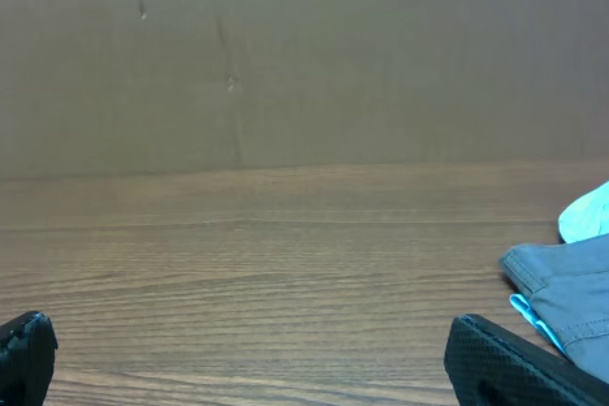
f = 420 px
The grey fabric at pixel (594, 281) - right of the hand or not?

Yes.

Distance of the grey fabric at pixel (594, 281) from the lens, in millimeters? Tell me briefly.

About 322 millimeters.

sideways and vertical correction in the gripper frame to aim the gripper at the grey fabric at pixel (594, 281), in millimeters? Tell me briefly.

The gripper should go 264 millimeters right and 134 millimeters down.

